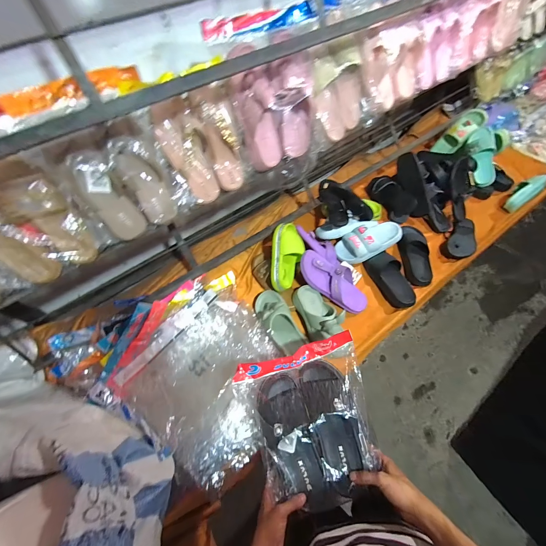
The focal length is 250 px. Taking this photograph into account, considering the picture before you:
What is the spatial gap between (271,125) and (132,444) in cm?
80.6

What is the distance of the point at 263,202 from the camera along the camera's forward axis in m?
1.126

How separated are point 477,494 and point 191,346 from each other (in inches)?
54.16

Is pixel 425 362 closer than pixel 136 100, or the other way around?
pixel 136 100

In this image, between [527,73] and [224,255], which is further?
[527,73]

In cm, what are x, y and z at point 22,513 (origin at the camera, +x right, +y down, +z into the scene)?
(-38.2, 36.7, 38.7)

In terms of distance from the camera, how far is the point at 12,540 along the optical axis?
369 millimetres

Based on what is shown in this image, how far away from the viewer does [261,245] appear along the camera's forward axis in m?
1.015

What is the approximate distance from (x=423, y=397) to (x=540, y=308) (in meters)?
0.928

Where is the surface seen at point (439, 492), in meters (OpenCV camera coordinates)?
(0.723, 0.954, 1.106)

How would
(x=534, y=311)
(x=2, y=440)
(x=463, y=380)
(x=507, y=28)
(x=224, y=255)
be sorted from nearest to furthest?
1. (x=2, y=440)
2. (x=224, y=255)
3. (x=507, y=28)
4. (x=463, y=380)
5. (x=534, y=311)

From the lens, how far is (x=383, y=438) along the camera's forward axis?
3.971 ft

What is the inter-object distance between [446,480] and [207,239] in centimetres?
146.9

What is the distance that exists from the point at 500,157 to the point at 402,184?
61.6 centimetres

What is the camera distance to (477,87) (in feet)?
4.041

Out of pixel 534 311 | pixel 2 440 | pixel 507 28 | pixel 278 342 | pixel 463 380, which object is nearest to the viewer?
pixel 2 440

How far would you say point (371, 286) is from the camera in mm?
922

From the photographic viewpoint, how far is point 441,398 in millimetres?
1272

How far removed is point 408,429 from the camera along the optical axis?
1.227 meters

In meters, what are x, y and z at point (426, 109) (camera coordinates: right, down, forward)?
(0.812, -0.863, 1.339)

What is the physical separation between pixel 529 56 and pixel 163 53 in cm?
179.9

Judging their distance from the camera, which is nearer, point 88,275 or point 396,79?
point 396,79

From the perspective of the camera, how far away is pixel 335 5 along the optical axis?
0.618 metres
